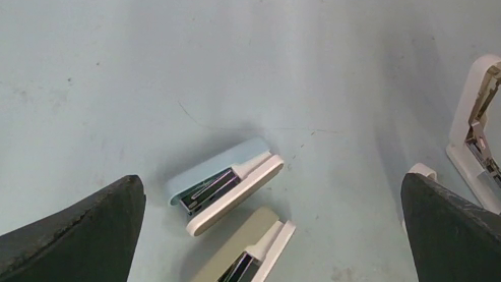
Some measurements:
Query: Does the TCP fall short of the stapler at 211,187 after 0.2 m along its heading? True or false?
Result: false
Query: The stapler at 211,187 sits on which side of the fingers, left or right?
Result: left
